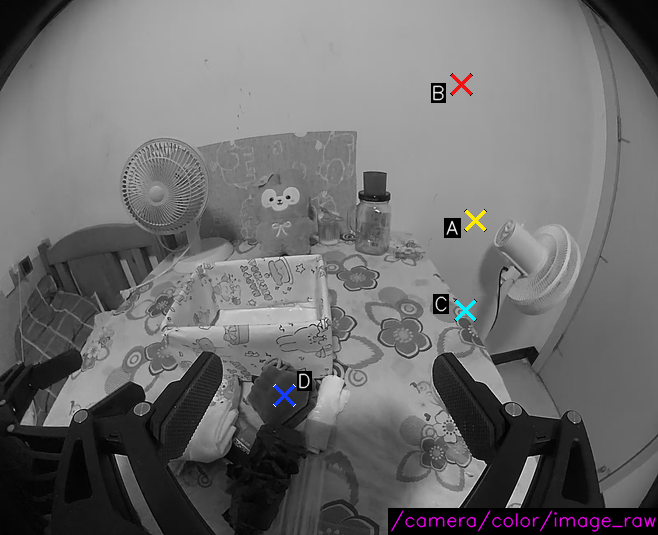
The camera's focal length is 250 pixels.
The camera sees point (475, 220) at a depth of 672mm.
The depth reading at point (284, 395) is 232mm.
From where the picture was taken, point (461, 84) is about 460mm away.
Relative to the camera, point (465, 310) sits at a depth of 855mm.
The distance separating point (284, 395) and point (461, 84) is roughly 802mm.
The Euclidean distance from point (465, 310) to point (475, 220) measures 354mm.
